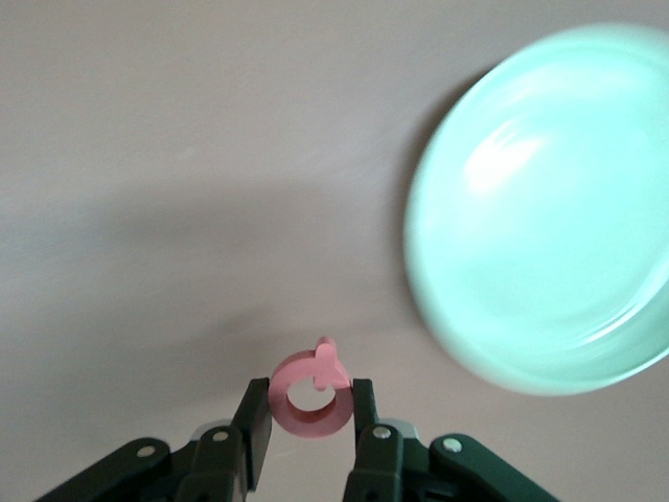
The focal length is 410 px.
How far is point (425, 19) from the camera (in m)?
0.22
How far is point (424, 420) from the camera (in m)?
0.26
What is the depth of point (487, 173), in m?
0.23
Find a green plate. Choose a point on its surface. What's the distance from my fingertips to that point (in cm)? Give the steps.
Where the fingertips would meet: pixel (310, 400), depth ≈ 16.4 cm
Green plate: pixel (537, 222), depth ≈ 24.0 cm
Forward = object depth − fingertip depth = 24.0 − 16.4 = 7.6 cm
Right of the fingertips ≈ 13.0 cm
Down from the fingertips ≈ -7.8 cm
Straight-line distance = √(forward² + right² + down²) = √(7.6² + 13.0² + (-7.8)²) = 17.0 cm
